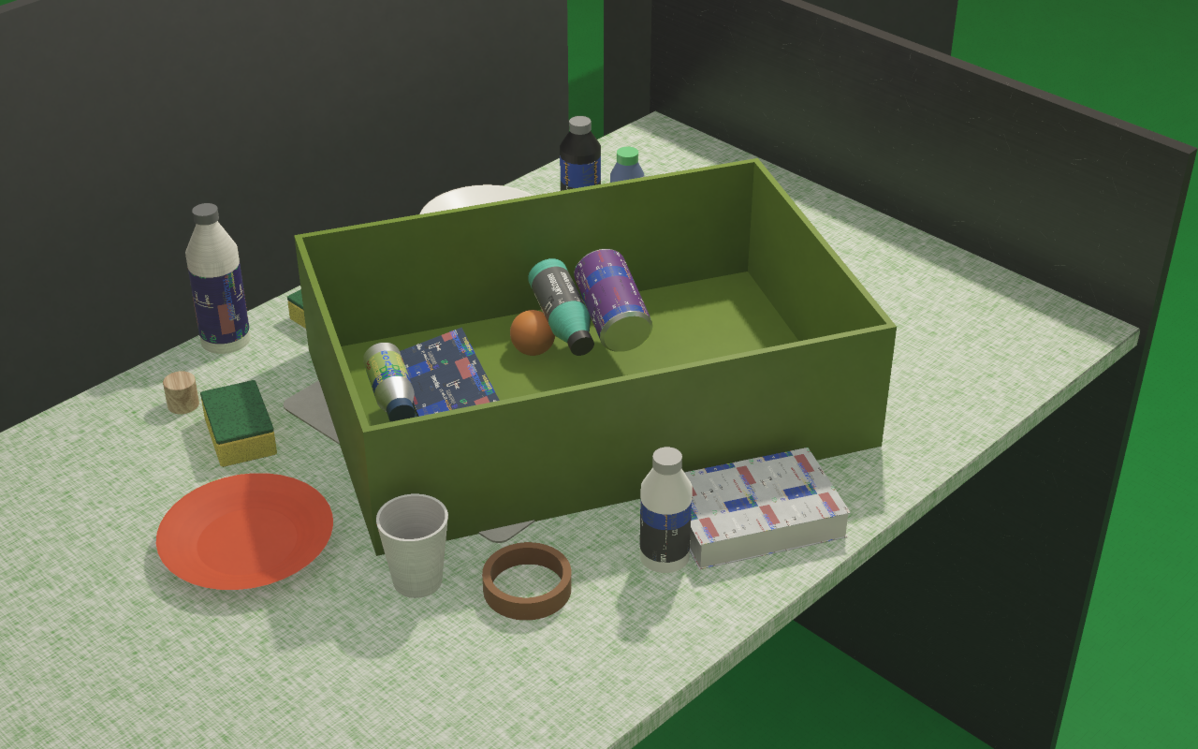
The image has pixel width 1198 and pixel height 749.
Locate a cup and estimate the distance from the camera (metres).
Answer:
(414,542), 1.710 metres

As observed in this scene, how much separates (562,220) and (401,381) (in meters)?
0.349

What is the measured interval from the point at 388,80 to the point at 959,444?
40.92 inches

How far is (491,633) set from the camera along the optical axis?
5.671 feet

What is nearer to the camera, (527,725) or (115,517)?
(527,725)

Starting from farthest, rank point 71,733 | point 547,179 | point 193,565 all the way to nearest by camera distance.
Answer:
1. point 547,179
2. point 193,565
3. point 71,733

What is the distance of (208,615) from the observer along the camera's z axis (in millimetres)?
1749

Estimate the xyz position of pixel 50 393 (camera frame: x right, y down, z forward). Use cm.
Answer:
(-74.5, 2.6, 229.4)

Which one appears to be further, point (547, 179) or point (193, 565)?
point (547, 179)

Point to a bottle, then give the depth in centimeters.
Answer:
(216, 284), 206.1 centimeters

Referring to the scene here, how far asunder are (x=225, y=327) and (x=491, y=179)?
76.6cm

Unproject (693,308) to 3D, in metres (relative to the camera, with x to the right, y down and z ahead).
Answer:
(0.122, -0.086, 2.197)

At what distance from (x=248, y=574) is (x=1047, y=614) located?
49.85 inches

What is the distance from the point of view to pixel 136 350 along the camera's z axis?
7.779 feet

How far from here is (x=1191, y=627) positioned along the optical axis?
2.942 meters

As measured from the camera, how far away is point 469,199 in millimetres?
2398

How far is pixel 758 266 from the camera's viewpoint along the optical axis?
2226mm

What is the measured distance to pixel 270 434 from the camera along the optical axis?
1.940 m

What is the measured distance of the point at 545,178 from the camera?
8.121 ft
